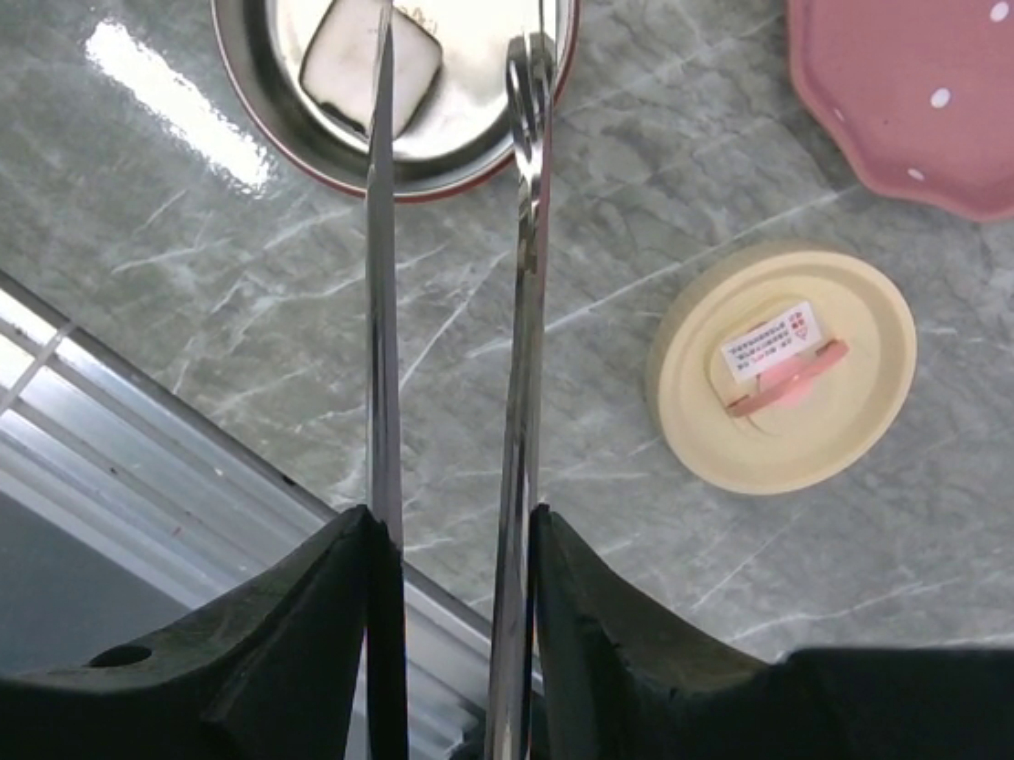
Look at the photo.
Q1. Find the distance between the lid located at (781,369) and the camera. A rough figure will do.
A1. About 313 millimeters

Q2. Find the true width of the lid located at (781,369). A rough figure will do.
A2. About 113 millimeters

Q3. How far is the plate located at (927,90) from where the picture was taken? A rough figure will do.
A3. About 275 millimeters

